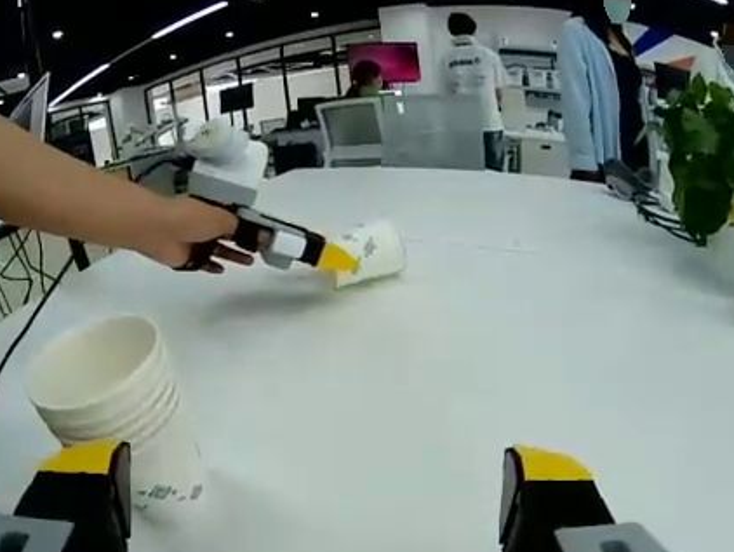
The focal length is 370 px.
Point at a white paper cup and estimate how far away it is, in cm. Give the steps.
Position in the image: (374, 242)
Edge pixels: (360, 226), (373, 277)
Size in pixels = √((373 - 360)² + (277 - 226)²) = 53 px
Physical size ≈ 5.8 cm
Distance = focal length × physical size / size in pixels = 370 × 5.8 / 53 = 40.5 cm
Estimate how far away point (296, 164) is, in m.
4.311
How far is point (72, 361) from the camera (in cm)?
16.1
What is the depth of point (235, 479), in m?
0.204
